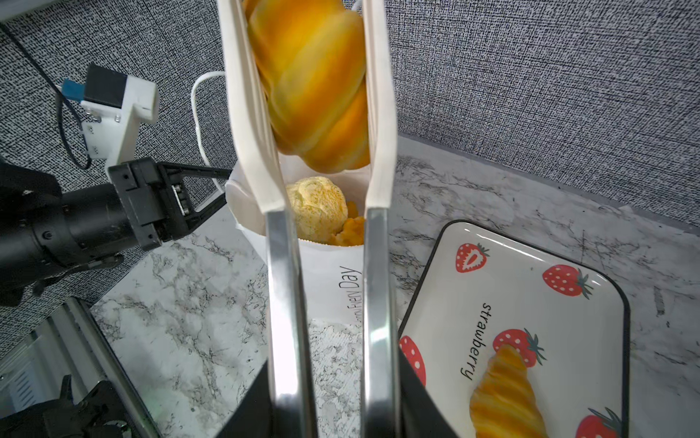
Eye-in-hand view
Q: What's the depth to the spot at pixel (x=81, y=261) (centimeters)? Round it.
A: 20cm
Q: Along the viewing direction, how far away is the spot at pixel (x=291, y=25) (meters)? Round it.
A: 0.09m
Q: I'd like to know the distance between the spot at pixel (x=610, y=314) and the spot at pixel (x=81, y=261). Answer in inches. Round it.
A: 25in
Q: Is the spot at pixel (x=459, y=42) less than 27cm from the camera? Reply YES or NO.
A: NO
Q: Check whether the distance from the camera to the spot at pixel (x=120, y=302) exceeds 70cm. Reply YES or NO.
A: NO
